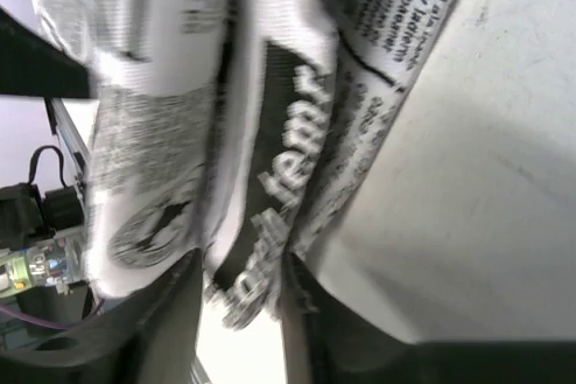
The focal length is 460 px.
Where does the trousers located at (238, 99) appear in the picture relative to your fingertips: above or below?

Above

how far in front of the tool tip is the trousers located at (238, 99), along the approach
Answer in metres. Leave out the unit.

0.027

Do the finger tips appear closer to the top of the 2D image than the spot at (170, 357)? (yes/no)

Yes

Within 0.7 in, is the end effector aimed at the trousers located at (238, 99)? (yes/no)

No

